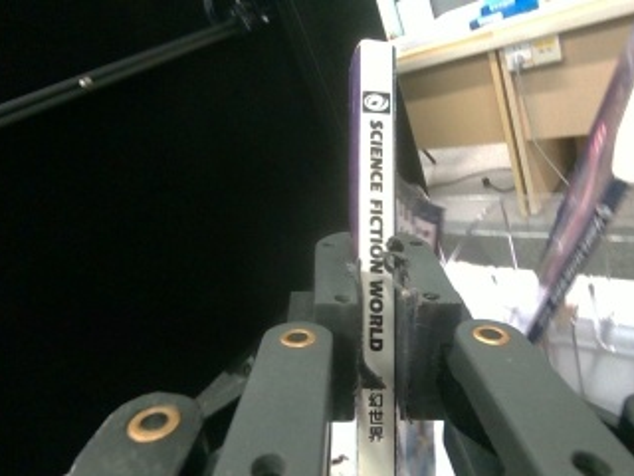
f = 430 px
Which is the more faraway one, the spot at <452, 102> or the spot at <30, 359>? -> spot at <452, 102>
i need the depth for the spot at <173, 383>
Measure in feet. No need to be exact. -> 4
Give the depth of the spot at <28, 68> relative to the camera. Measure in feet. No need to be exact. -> 3
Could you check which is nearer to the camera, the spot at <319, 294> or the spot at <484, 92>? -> spot at <319, 294>
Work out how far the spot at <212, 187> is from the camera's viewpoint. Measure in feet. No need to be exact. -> 4
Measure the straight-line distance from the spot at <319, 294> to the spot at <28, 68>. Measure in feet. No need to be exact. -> 4
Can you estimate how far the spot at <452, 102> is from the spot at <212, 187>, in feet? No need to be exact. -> 3
